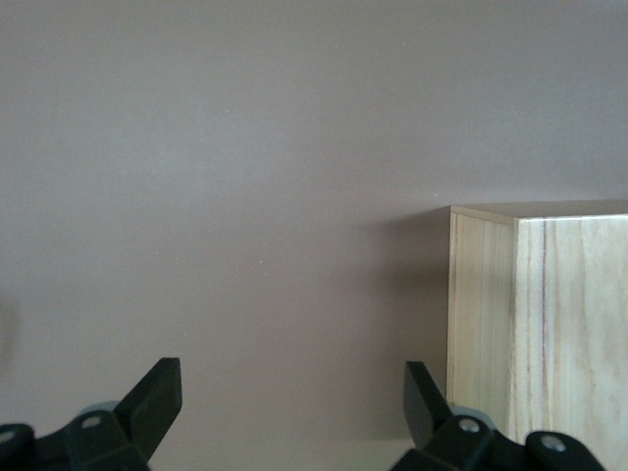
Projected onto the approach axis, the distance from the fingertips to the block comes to 25 cm.
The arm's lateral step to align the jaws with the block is 25 cm to the right.
